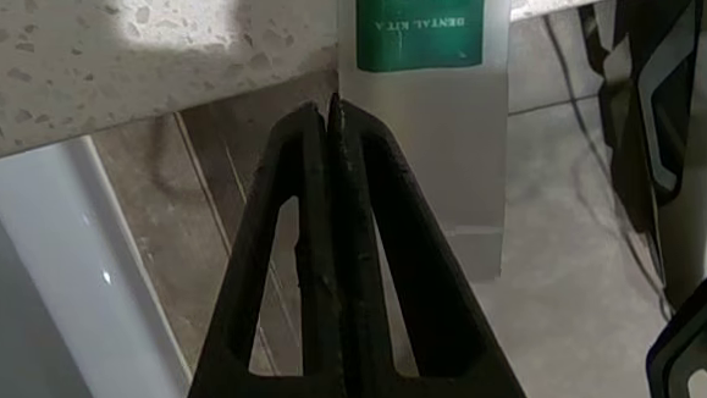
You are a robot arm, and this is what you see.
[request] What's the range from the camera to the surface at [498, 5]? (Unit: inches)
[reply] 7 in
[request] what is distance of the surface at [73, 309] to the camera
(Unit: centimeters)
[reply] 52 cm
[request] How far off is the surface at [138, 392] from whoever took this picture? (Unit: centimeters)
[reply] 55 cm
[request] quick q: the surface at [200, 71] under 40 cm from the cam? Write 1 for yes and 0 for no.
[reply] 1
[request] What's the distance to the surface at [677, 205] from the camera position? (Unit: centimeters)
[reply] 91 cm
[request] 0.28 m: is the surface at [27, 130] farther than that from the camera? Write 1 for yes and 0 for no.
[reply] 0
